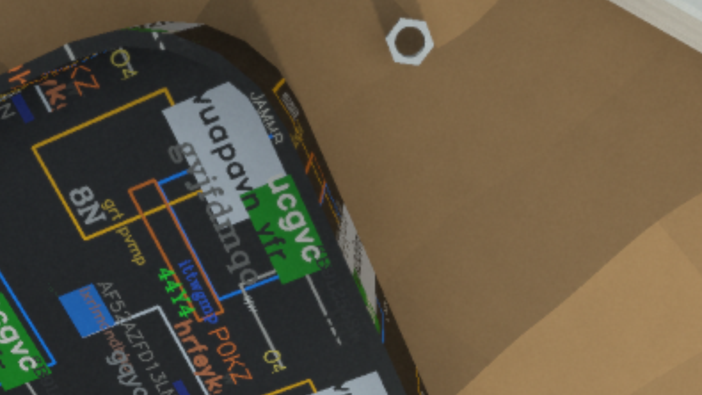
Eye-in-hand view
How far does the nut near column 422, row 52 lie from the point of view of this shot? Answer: 16.8cm.
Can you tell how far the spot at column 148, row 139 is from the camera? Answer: 17.8cm.
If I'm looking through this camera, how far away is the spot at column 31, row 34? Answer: 17.4cm.
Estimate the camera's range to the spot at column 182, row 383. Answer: 19.6cm.
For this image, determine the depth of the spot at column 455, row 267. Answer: 18.8cm.
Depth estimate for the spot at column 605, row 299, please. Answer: 18.9cm.
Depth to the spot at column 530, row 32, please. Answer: 17.1cm.
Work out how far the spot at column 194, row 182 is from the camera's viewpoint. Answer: 18.0cm.
